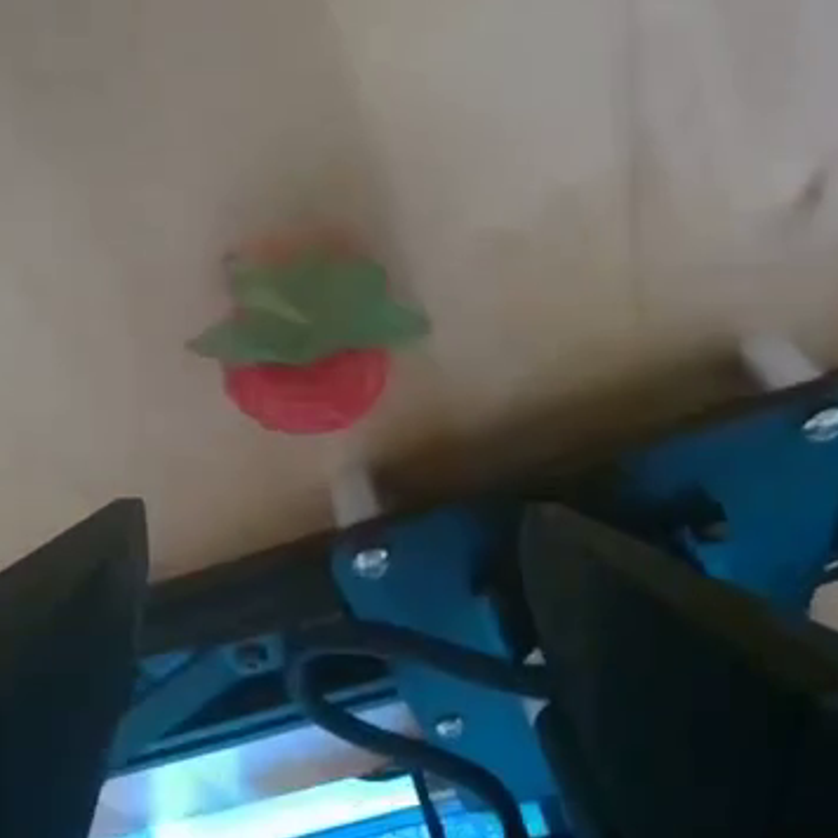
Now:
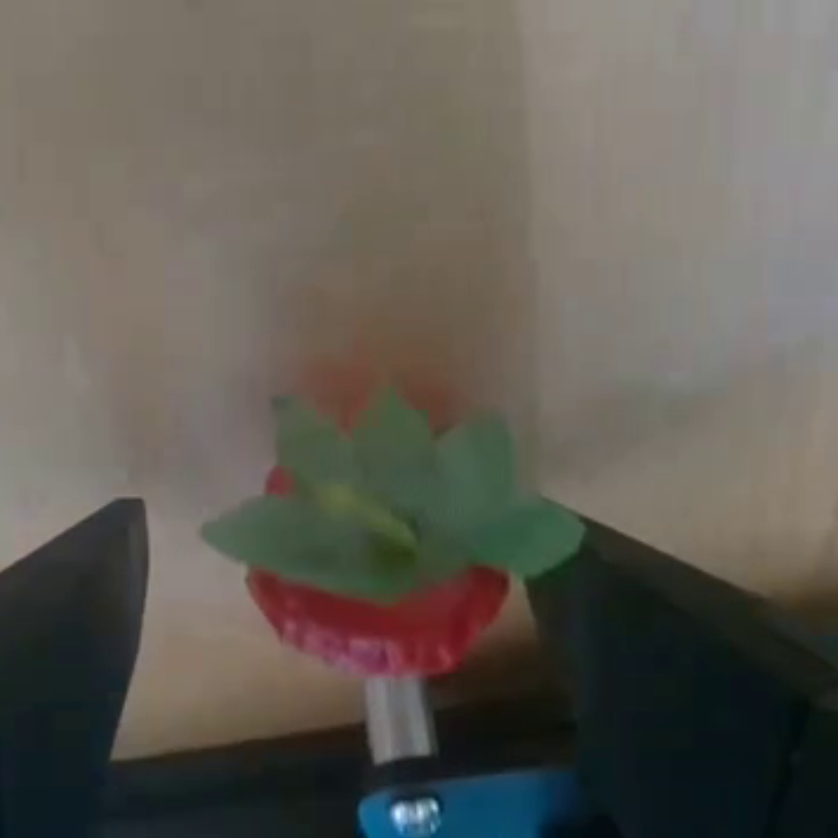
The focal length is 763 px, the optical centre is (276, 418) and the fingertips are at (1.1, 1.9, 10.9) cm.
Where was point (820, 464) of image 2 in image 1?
[611, 274]
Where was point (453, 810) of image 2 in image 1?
[398, 553]
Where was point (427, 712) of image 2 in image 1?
[373, 485]
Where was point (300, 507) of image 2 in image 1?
[251, 324]
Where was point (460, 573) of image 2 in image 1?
[353, 348]
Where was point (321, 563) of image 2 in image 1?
[263, 348]
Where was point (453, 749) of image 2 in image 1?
[394, 511]
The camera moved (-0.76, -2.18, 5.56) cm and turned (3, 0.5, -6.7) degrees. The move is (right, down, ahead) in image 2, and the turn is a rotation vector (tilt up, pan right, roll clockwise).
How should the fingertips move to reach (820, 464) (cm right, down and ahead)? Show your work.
Same point in image 1: (611, 274)
Lens distortion: small
Without the rotation = (611, 274) rotated by (-3, -0.5, 6.7) degrees = (613, 354)
Parallax in x = 613 - 820 = -207 px
Pixels from centre = 613 - 276 = 337 px
Depth = (focal length * move right - pixels from centre * move ahead) / parallax = (763 * (-0.76) - 337 * 5.56) / (-207) = (-579.88 - 1873.72) / (-207) = -2453.6 / (-207) = 11.9 cm
Right of the camera = (x - centre x) * depth / focal length = (820 - 276) * 11.9 / 763 = 8.5 cm
Down from the camera = (y - centre y) * depth / focal length = (464 - 418) * 11.9 / 763 = 0.7 cm
Offset = (right, down, depth) - fingertips = (8.5, 0.7, 11.9) - (1.1, 1.9, 10.9) = (7.4, -1.2, 1.0) cm
Would the fingertips close on that exact spot? no
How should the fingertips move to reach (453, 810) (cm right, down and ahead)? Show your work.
Same point in image 1: (398, 553)
Lens distortion: small
Without the rotation = (398, 553) rotated by (-3, -0.5, 6.7) degrees = (373, 607)
Parallax in y = 607 - 810 = -203 px
Pixels from centre = 607 - 418 = 189 px
Depth = (focal length * move down - pixels from centre * move ahead) / parallax = (763 * (-2.18) - 189 * 5.56) / (-203) = (-1663.34 - 1050.84) / (-203) = -2714.18 / (-203) = 13.4 cm
Right of the camera = (x - centre x) * depth / focal length = (453 - 276) * 13.4 / 763 = 3.1 cm
Down from the camera = (y - centre y) * depth / focal length = (810 - 418) * 13.4 / 763 = 6.9 cm
Offset = (right, down, depth) - fingertips = (3.1, 6.9, 13.4) - (1.1, 1.9, 10.9) = (2.0, 5.0, 2.5) cm
Would the fingertips close on that exact spot? no
